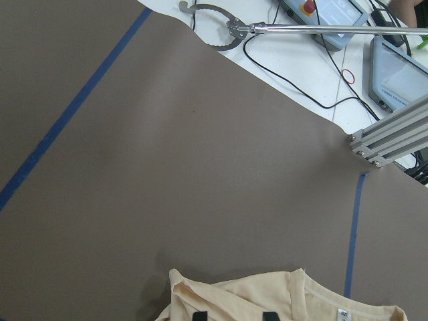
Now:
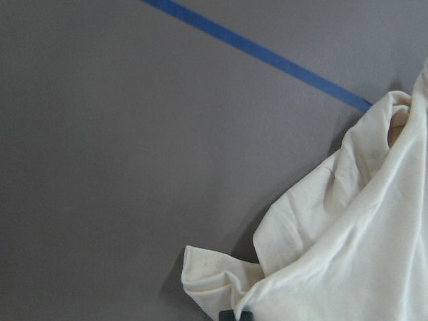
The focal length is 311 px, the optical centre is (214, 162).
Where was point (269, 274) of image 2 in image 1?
out of view
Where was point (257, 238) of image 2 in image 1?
out of view
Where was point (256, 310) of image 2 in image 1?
out of view
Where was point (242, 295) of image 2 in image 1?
out of view
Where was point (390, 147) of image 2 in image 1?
out of view
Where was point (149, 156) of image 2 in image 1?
out of view
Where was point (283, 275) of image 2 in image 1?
out of view
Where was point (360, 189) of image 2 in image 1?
out of view
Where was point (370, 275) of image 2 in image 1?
out of view
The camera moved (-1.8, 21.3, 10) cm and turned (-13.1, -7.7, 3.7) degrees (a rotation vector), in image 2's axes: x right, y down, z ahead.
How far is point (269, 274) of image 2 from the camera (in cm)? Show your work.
Match in image 1: out of view, so can't triangulate
Depth: about 18.9 cm
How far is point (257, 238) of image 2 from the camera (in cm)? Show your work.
Match in image 1: out of view, so can't triangulate
Depth: about 19.5 cm
